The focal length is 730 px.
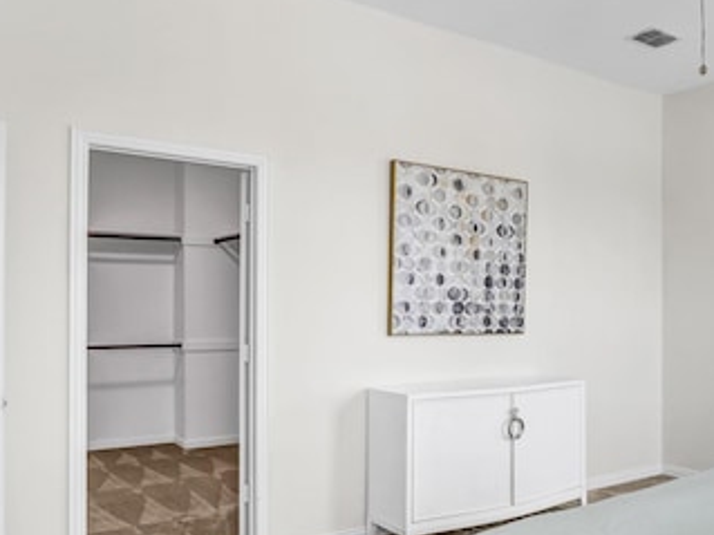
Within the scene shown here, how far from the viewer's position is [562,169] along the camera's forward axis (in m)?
4.72

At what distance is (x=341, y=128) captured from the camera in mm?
3974

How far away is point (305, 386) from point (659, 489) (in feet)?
7.10

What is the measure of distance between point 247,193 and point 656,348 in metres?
3.12

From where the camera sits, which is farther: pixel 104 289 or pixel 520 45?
pixel 104 289

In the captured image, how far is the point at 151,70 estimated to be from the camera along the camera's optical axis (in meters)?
3.55

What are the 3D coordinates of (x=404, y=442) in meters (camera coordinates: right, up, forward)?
(0.24, -0.86, 3.54)

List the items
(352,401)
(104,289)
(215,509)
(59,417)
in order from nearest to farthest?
(59,417) < (352,401) < (215,509) < (104,289)

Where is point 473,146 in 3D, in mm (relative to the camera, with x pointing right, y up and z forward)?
(714, 725, 4381)

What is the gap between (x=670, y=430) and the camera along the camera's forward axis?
4.93 meters

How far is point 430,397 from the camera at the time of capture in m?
3.56

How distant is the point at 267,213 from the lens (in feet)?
12.3

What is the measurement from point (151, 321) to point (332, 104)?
3857mm

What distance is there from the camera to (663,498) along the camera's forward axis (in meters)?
1.79

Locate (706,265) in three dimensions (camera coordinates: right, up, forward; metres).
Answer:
(2.44, 0.03, 4.76)

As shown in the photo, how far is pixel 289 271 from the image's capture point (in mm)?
3776

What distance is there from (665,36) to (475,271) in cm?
177

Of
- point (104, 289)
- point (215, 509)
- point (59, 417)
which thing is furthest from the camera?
point (104, 289)

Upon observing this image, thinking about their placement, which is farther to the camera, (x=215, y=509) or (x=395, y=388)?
(x=215, y=509)

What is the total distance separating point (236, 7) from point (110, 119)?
82 centimetres

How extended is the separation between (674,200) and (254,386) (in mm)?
3295

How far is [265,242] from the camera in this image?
372cm

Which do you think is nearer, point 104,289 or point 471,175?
point 471,175
